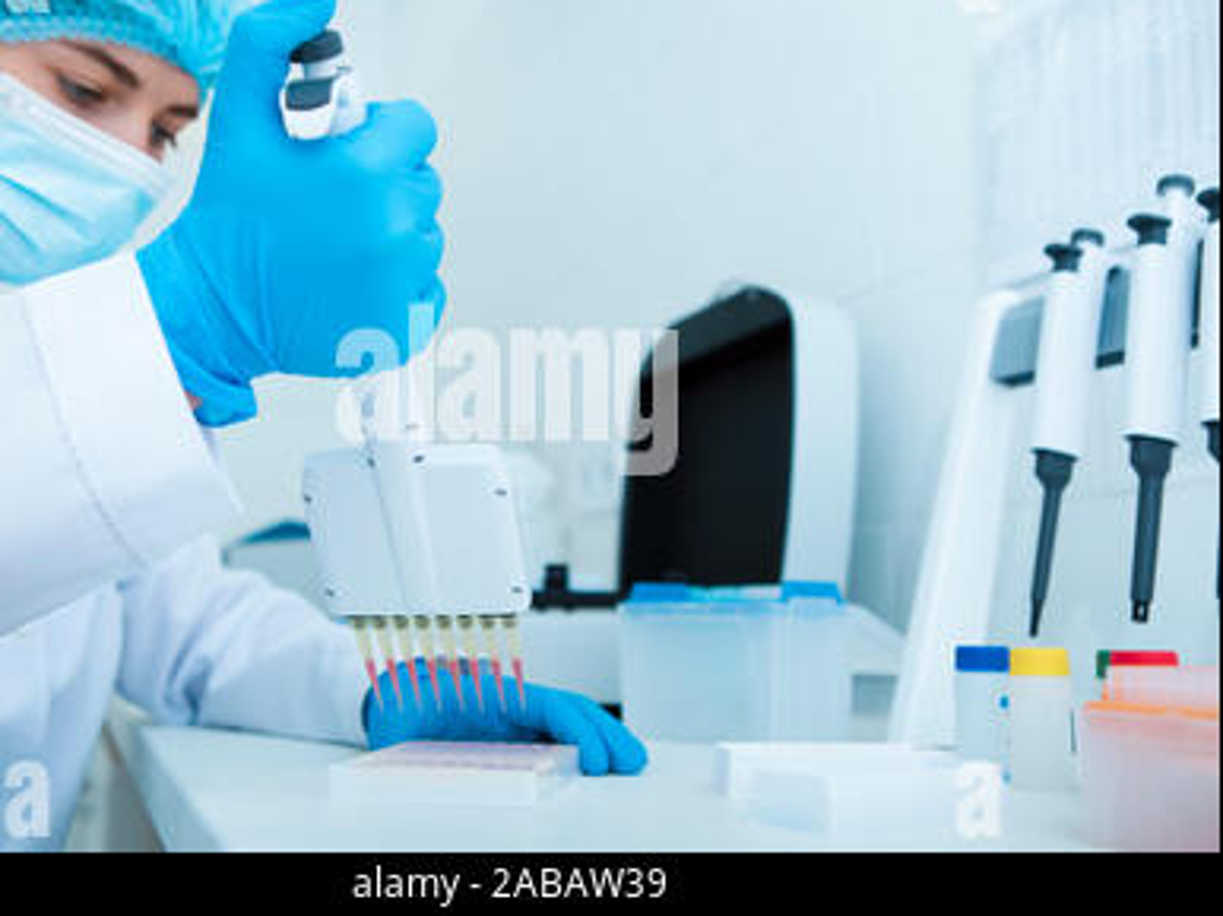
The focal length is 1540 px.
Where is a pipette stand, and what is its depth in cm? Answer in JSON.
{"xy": [980, 492], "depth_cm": 73.7}
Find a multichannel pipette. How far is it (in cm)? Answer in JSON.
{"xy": [410, 496], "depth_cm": 59.0}
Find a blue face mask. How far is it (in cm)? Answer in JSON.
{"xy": [30, 188], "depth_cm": 85.0}
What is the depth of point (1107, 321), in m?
0.669
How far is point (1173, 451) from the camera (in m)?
0.606
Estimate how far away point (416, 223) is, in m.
0.624
